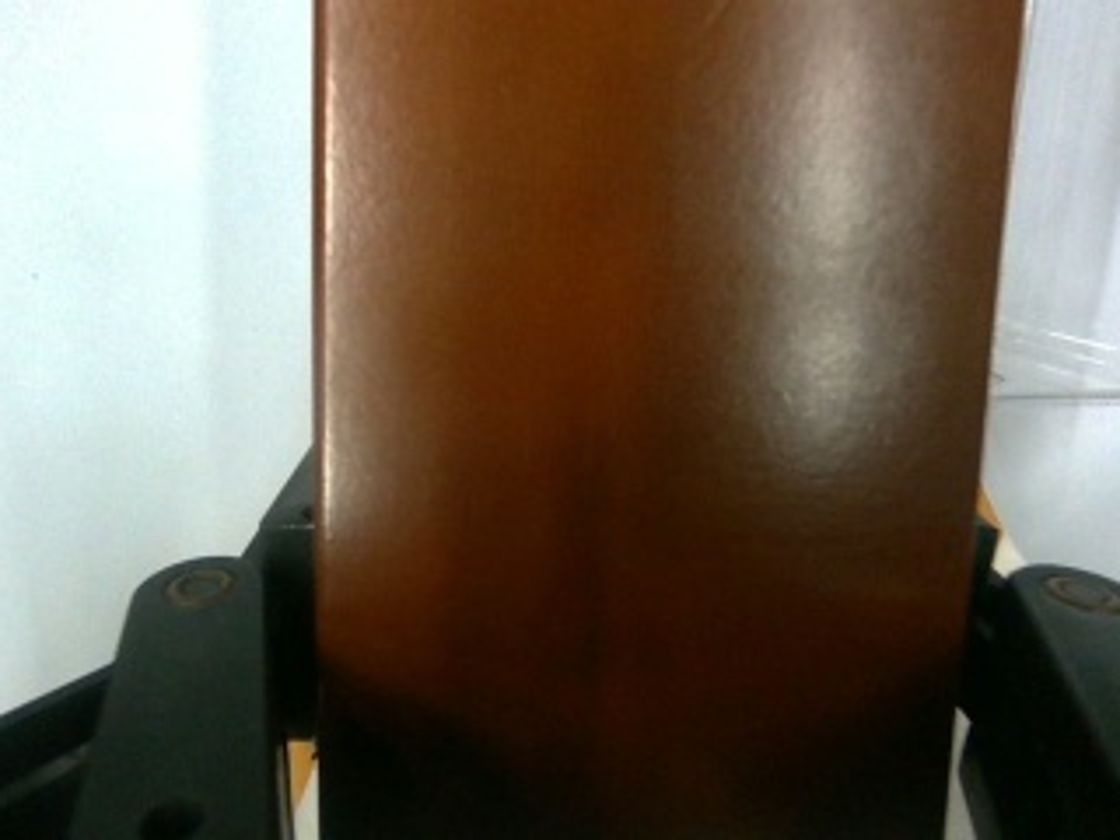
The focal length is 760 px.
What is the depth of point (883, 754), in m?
0.073
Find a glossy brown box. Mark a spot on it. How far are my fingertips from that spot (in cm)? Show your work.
Where the fingertips would meet: at (573, 463), depth: about 11.2 cm
Glossy brown box: at (666, 404), depth: about 6.9 cm
Ahead = object depth - fingertip depth = 6.9 - 11.2 = -4.3 cm
Right of the fingertips: about 0.5 cm
Down from the fingertips: about -0.8 cm
Total distance = sqrt(ahead^2 + right^2 + down^2) = sqrt((-4.3)^2 + 0.5^2 + (-0.8)^2) = 4.4 cm
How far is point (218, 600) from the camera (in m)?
0.071
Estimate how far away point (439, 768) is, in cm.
7.5
